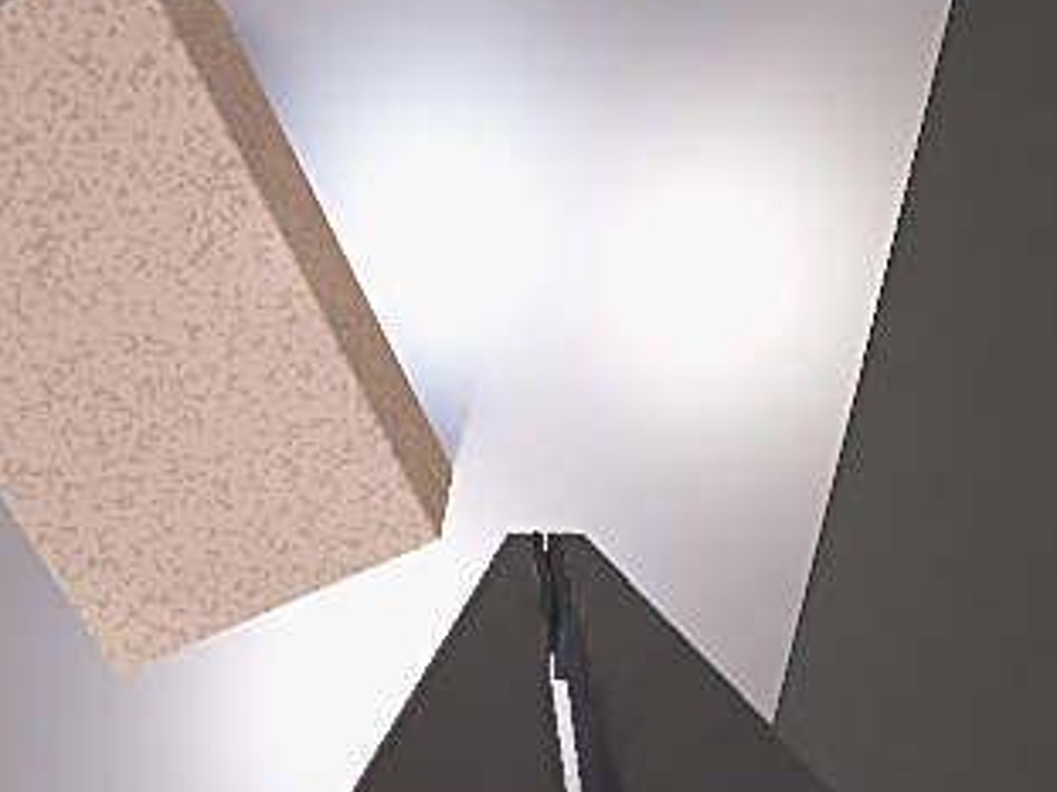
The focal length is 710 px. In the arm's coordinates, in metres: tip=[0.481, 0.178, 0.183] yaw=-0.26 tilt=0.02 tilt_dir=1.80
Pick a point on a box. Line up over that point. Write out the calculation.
Box: pixel (130, 304)
Where the gripper would land: (527, 426)
Error right in the image ~ -0.097 m
Error up in the image ~ 0.043 m
Image right, in the arm's axes = (cos(yaw), sin(yaw)) = (cos(-0.26), sin(-0.26)) = (0.966, -0.257)
Image up, in the arm's axes = (-sin(yaw), cos(yaw)) = (0.257, 0.966)
Move = error right * image right + error up * image up = -0.097 * (0.966, -0.257) + 0.043 * (0.257, 0.966) = (-0.083, 0.066) m
Goal = tip + move = (0.481, 0.178) + (-0.083, 0.066) = (0.398, 0.244) m
Length of the move = sqrt((-0.083)**2 + 0.066**2) = 0.106 m
Lined up already (within 0.02 m)? 0.106 >= 0.02, so no
